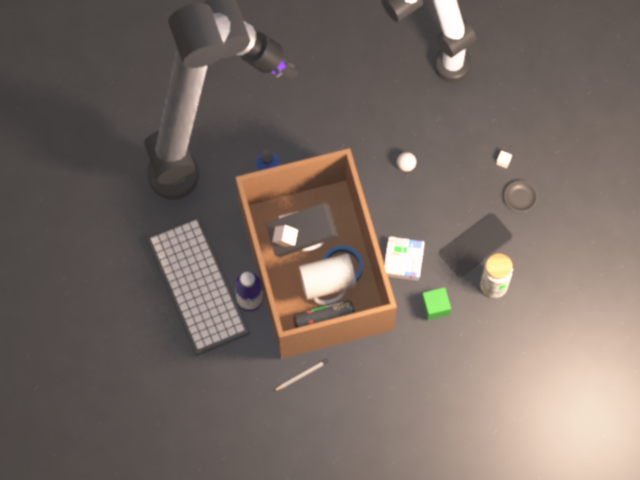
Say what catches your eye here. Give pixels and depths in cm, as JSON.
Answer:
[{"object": "box", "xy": [308, 227], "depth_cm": 435.0}, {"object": "jar", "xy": [496, 275], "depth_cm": 430.0}]

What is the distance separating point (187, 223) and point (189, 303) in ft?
0.63

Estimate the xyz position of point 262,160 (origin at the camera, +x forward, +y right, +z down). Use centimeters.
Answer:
(441.2, -12.8, -17.7)

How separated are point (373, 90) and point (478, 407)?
791 millimetres

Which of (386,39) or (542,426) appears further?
(386,39)

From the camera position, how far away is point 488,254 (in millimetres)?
4455

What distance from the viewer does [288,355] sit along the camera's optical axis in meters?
4.37

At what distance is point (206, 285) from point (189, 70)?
2.118 ft

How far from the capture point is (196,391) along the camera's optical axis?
4.36 meters

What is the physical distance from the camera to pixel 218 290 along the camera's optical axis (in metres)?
4.42

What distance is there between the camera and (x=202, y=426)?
4.33 meters

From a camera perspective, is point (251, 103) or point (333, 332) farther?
point (251, 103)

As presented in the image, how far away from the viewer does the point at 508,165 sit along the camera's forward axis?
14.878 feet

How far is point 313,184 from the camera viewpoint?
4.49m

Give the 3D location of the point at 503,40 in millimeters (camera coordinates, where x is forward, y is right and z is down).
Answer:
(4638, 430, -468)

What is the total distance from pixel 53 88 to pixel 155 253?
0.48m

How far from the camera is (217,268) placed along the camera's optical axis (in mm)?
4437
